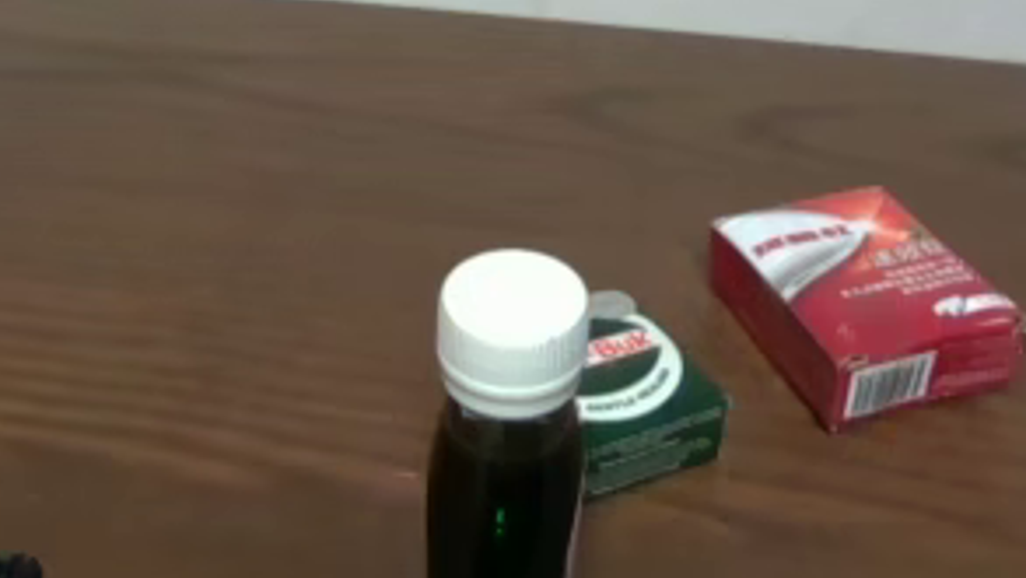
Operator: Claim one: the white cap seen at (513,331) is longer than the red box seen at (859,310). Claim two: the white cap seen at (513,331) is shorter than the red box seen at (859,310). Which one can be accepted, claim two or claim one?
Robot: claim two
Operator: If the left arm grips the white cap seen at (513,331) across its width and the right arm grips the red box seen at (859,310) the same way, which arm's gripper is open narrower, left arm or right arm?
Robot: left arm
